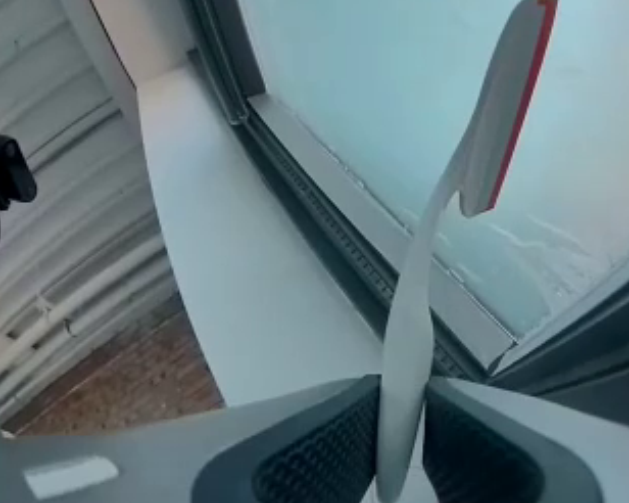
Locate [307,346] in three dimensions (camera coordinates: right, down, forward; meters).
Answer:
(-0.014, 0.142, 0.468)

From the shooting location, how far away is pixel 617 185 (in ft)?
0.327

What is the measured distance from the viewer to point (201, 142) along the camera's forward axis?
820 millimetres

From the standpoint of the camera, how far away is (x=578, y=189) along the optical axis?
0.412 ft

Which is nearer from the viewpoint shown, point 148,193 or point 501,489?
point 501,489

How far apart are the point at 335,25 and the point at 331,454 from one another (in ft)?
1.185

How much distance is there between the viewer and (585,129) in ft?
0.340

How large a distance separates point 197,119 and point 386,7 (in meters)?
0.827

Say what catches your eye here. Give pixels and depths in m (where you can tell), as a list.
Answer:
- red-edged blade [511, 103]
- handle [405, 393]: 0.095 m

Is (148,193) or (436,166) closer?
(436,166)

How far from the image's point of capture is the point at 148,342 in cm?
181.5

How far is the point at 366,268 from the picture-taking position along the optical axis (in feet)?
1.397

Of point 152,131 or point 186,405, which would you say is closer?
point 152,131

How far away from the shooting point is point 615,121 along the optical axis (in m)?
0.086

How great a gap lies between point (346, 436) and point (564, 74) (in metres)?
0.174

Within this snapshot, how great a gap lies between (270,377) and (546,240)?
40.9cm

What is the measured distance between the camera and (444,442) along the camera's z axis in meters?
0.081

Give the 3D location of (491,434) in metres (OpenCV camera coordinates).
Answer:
(0.039, 0.046, 0.061)
